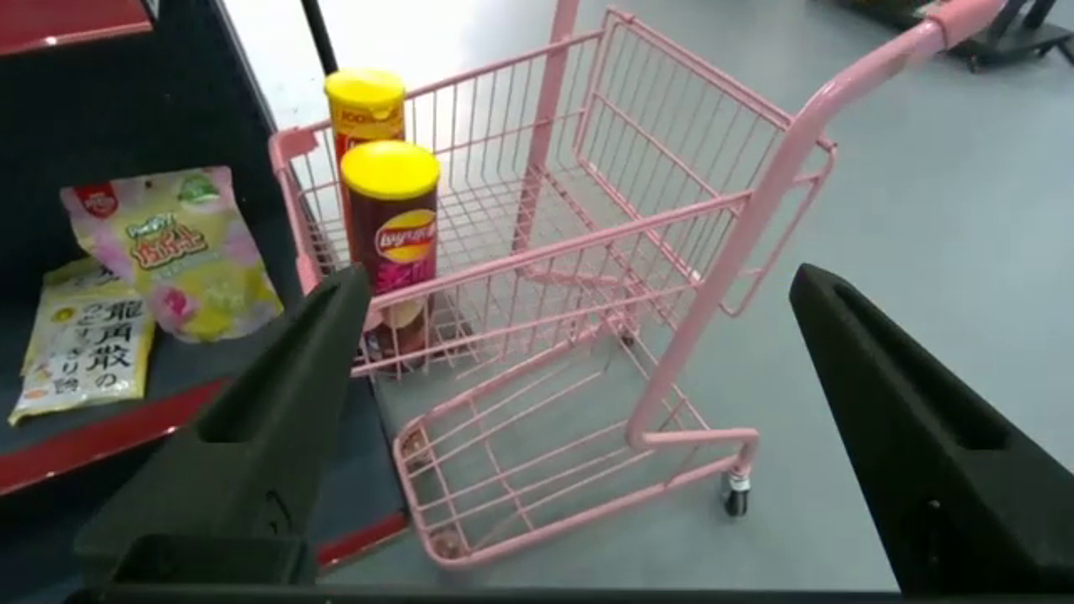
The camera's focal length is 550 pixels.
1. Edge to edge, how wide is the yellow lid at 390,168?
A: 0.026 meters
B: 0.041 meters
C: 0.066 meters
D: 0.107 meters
C
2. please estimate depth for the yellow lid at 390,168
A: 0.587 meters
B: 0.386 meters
B
